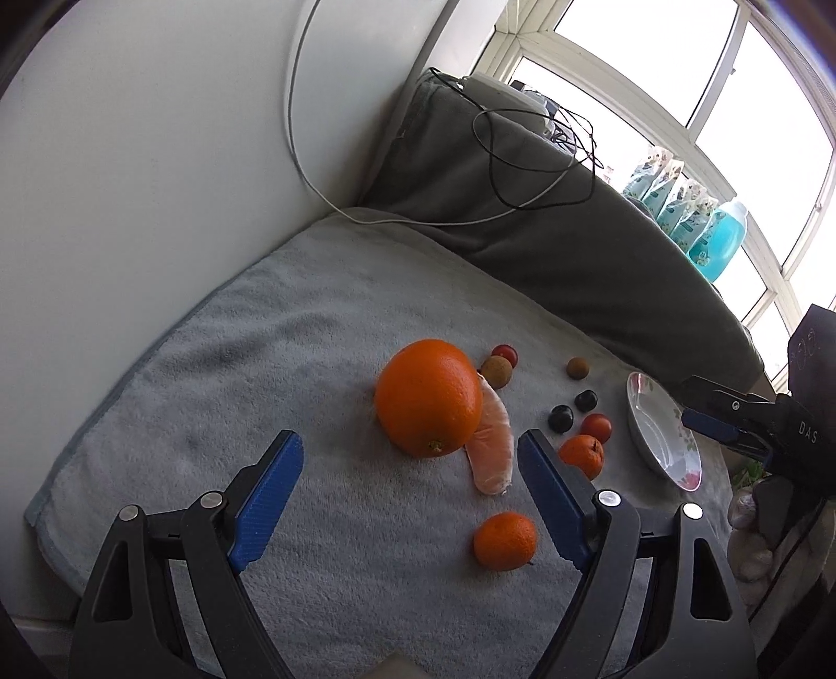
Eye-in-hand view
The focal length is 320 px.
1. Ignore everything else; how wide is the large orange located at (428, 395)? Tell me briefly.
2.4 in wide.
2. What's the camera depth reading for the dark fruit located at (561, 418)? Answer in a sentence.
Its depth is about 10.0 in.
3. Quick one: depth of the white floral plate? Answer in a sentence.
Its depth is about 12.7 in.
